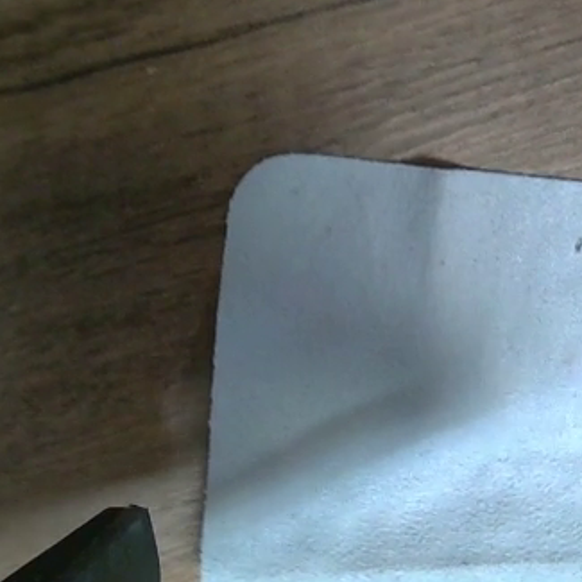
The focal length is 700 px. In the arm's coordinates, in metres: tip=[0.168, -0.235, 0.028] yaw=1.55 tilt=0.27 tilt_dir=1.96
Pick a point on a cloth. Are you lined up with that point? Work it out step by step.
Cloth: pixel (462, 357)
Where the gripper would land: (342, 459)
Error right in the picture ≈ 0.021 m
Error up in the picture ≈ 0.015 m
Picture right, in the arm's axes = (cos(yaw), sin(yaw)) = (cos(1.55), sin(1.55)) = (0.021, 1.000)
Picture up, in the arm's axes = (-sin(yaw), cos(yaw)) = (-1.000, 0.021)
Move = error right × picture right + error up × picture up = 0.021 × (0.021, 1.000) + 0.015 × (-1.000, 0.021) = (-0.015, 0.021) m
Target = tip + move = (0.168, -0.235) + (-0.015, 0.021) = (0.153, -0.214) m
Distance to move = √((-0.015)² + 0.021²) = 0.026 m
Lined up (within 0.02 m)? 0.026 ≥ 0.02, so no
